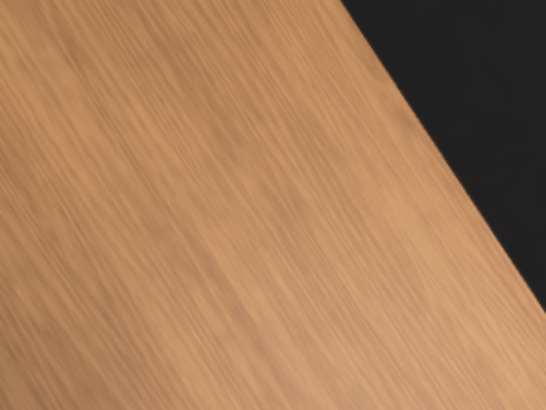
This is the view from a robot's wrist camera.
Operator: Range to the spot at pixel (x=471, y=4)? (Unit: mm) Roughly is fine. Write numbers in words.
Robot: Six hundred forty-five millimetres.
Operator: Distance of the spot at pixel (x=511, y=370) from the lens? (Unit: mm) Roughly is fine. Write numbers in words.
Robot: Two hundred forty-seven millimetres.
Operator: what's the gap in depth from the spot at pixel (x=24, y=383) to the spot at pixel (x=408, y=148)
(Unit: mm) Roughly is fine. Write numbers in words.
Robot: Fifty-nine millimetres.
Operator: In this picture, how far from the camera is the spot at pixel (x=19, y=194)? (Unit: mm) Roughly is fine. Write numbers in words.
Robot: Two hundred twenty-eight millimetres.
Operator: Kindly provide the distance between the spot at pixel (x=471, y=4) and the spot at pixel (x=249, y=407). (Unit: mm) Roughly is fine. Write numbers in words.
Robot: Five hundred eighty-eight millimetres.
Operator: Tell me the distance between the camera and the spot at pixel (x=249, y=407). (Unit: mm) Roughly is fine. Write numbers in words.
Robot: Two hundred twenty-one millimetres.
Operator: I'd like the distance from the camera to the spot at pixel (x=482, y=361). (Unit: mm) Roughly is fine. Write numbers in words.
Robot: Two hundred forty-six millimetres.
